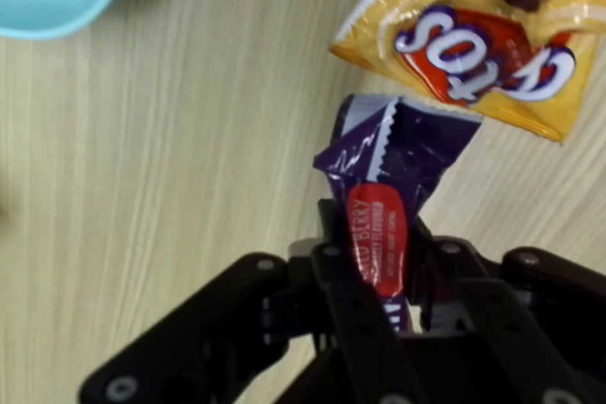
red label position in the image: (376, 229)
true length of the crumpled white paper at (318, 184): Not in the image
